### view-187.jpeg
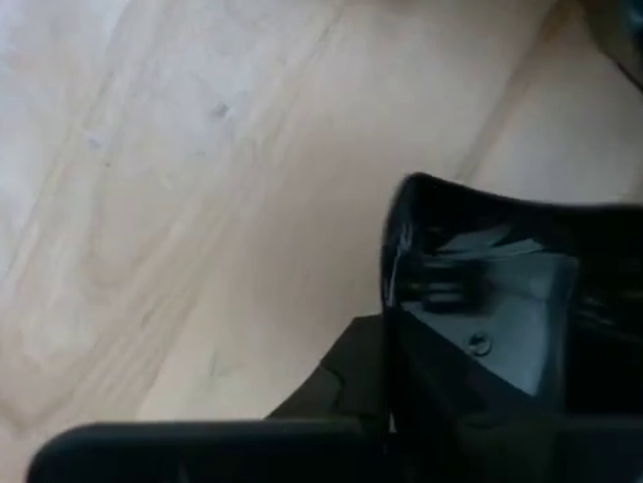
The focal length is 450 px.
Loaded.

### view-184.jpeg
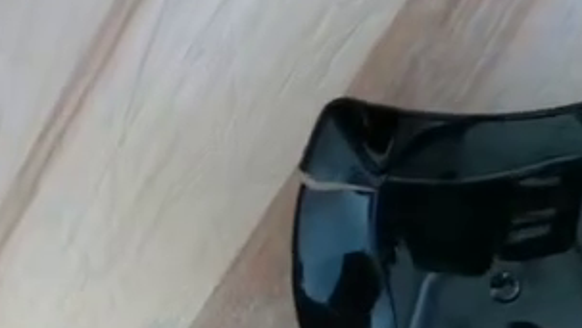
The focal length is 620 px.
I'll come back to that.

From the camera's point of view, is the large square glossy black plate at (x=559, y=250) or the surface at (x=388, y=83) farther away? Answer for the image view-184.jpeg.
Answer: the surface at (x=388, y=83)
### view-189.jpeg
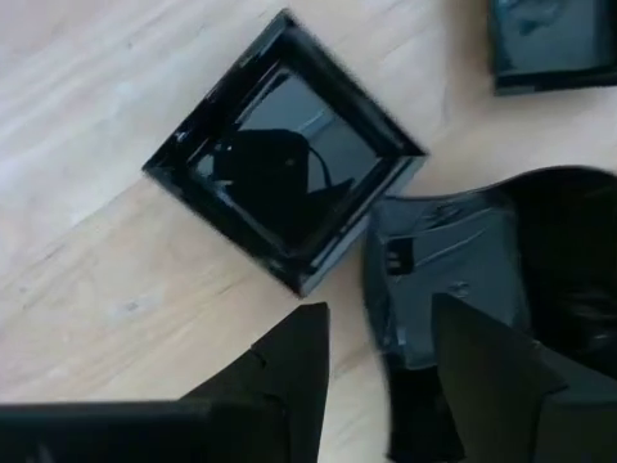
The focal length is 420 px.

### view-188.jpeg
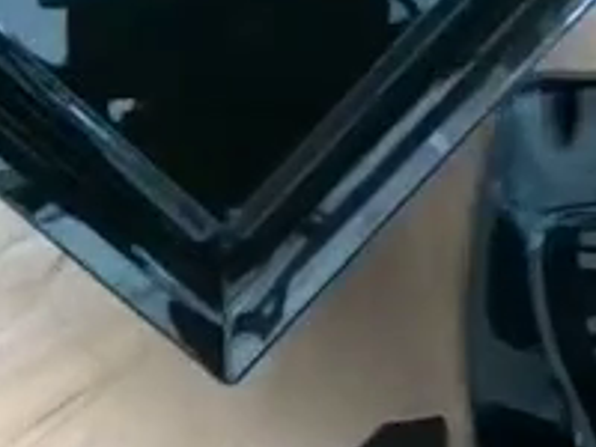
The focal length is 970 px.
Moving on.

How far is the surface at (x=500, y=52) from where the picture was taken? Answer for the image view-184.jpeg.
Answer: 5.0 in
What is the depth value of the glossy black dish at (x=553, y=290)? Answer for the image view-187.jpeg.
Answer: 4.5 in
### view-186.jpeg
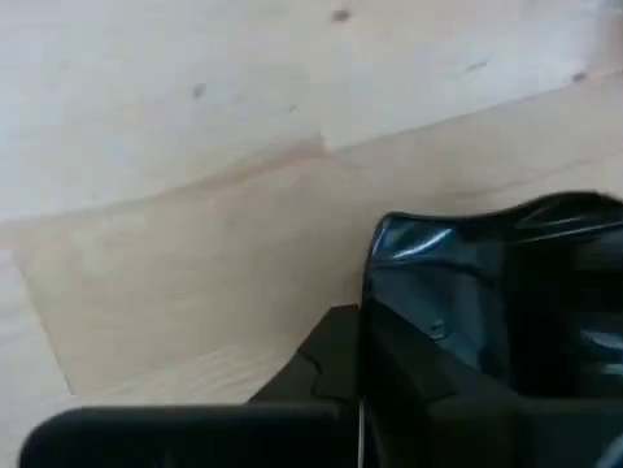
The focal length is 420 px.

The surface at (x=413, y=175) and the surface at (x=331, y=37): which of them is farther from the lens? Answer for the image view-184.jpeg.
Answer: the surface at (x=331, y=37)
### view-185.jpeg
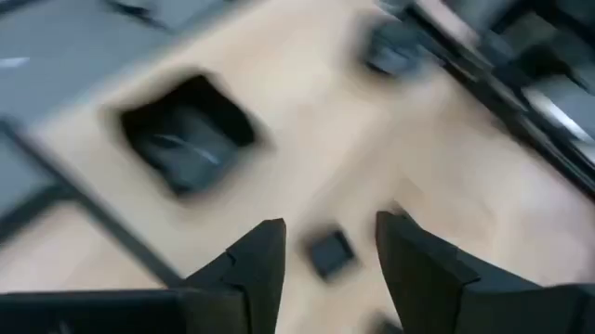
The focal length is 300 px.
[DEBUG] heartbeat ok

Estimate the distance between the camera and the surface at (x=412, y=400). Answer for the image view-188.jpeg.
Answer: 4.3 in
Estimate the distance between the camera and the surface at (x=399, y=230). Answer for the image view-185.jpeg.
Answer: 3.4 in
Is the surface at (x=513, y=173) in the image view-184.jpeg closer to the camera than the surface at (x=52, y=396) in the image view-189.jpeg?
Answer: yes
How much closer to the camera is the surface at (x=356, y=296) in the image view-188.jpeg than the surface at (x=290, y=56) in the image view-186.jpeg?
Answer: 0.8 in
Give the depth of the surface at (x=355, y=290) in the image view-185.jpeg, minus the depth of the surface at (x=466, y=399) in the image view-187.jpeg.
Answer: 13.2 in
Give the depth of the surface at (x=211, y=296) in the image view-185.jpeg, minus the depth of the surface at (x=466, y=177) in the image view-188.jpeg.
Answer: -2.4 in
